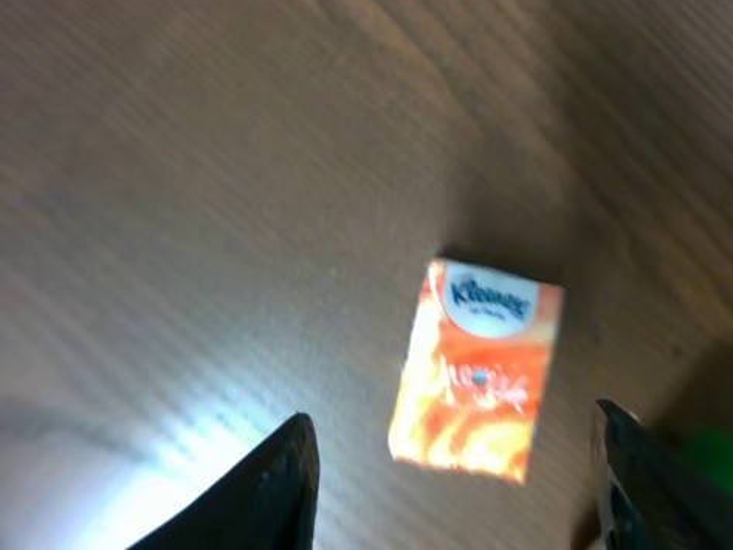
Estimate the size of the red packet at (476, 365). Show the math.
Actual span ≈ 7.5 cm
Endpoints: (454, 468), (497, 271)
Span in the image = √((497 - 454)² + (468 - 271)²) = 202 px
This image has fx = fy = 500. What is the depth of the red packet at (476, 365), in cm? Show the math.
Depth = focal length · actual span / span in the image = 500 · 7.5 / 202 = 18.6 cm
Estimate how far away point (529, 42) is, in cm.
22.5
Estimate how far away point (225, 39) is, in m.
0.21
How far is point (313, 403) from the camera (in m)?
0.21
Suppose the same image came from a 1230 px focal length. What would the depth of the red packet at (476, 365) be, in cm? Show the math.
Depth = focal length · actual span / span in the image = 1230 · 7.5 / 202 = 45.7 cm
